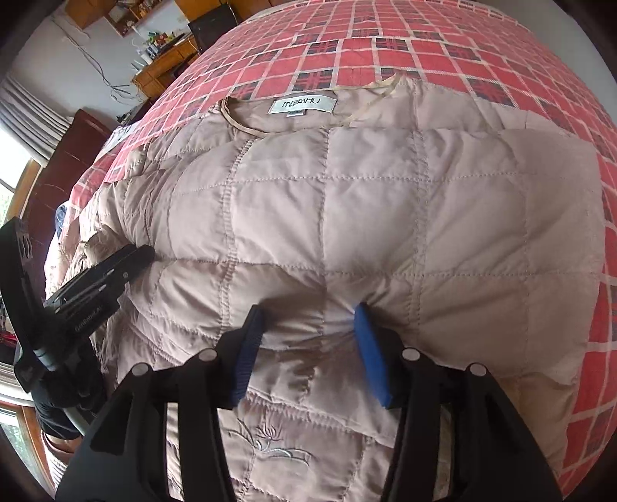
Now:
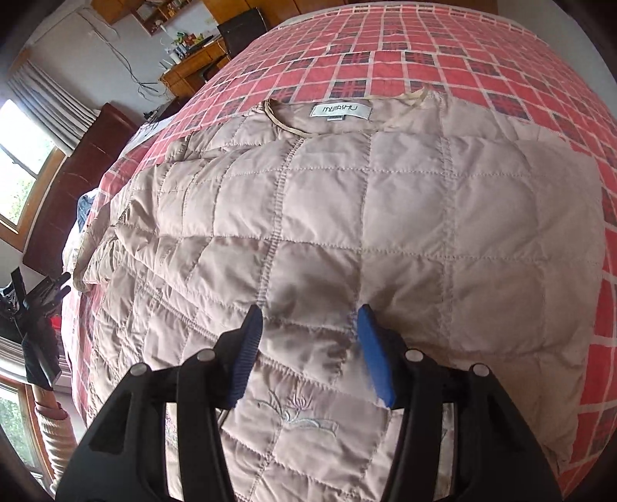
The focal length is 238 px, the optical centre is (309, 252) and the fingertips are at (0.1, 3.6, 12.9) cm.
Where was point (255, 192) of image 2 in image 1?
[202, 213]
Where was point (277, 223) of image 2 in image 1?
[230, 245]
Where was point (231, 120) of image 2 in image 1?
[189, 123]
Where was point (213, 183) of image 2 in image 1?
[164, 203]
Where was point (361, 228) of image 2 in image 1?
[322, 248]
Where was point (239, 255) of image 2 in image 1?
[196, 280]
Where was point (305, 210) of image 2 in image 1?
[256, 231]
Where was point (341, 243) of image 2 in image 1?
[302, 264]
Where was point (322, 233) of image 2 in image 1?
[279, 254]
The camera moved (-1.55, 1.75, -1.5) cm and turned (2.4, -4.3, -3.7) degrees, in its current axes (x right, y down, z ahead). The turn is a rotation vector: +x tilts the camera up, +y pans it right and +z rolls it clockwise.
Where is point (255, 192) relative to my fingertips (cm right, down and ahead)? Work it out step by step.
Same point in image 1: (202, 213)
Lens distortion: too large to triangulate
Depth ≈ 16.5 cm
Right of the camera ≈ -3.9 cm
Down from the camera ≈ -4.3 cm
From the fingertips = (right, down, depth) - fingertips = (-3.9, -4.3, 16.5) - (0.1, 3.6, 12.9) = (-4.0, -7.9, 3.6) cm
Would the fingertips close on that exact spot? no
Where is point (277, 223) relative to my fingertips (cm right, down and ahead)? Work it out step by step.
Same point in image 1: (230, 245)
Lens distortion: too large to triangulate
Depth ≈ 15.7 cm
Right of the camera = (x - centre x) × depth / focal length = (277 - 309) × 15.7 / 238 = -2.1 cm
Down from the camera = (y - centre y) × depth / focal length = (223 - 252) × 15.7 / 238 = -1.9 cm
From the fingertips = (right, down, depth) - fingertips = (-2.1, -1.9, 15.7) - (0.1, 3.6, 12.9) = (-2.2, -5.5, 2.8) cm
Would the fingertips close on that exact spot? no
